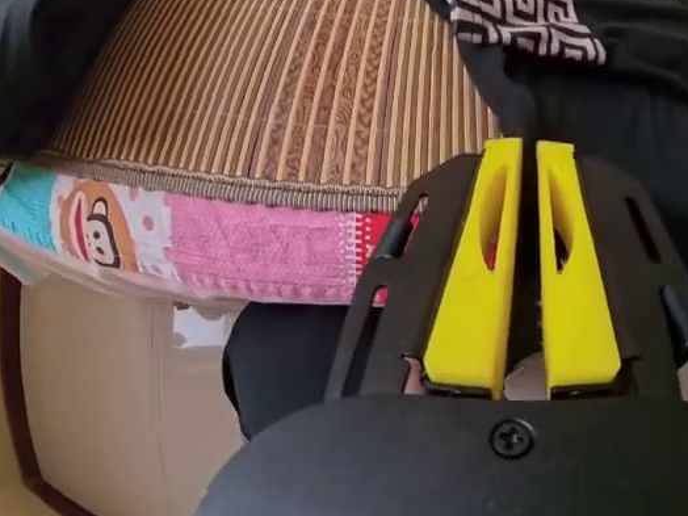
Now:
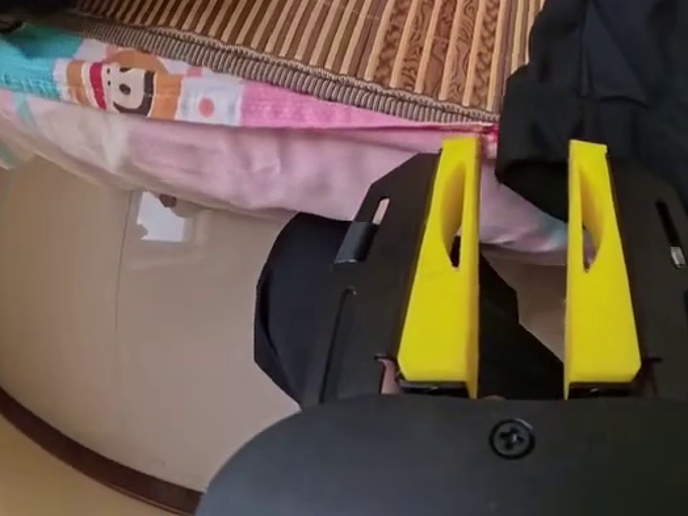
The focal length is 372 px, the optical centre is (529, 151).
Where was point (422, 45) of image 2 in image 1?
[304, 135]
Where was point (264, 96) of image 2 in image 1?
[182, 205]
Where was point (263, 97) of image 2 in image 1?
[181, 206]
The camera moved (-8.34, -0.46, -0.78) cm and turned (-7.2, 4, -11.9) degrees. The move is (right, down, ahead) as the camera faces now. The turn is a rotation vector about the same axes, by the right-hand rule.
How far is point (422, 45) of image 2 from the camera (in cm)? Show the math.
Same point in image 1: (304, 135)
Lens distortion: too large to triangulate
Depth by eye ≈ 19.5 cm
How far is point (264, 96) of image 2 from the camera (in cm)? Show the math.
Same point in image 1: (182, 205)
Lens distortion: too large to triangulate
Depth by eye ≈ 15.0 cm
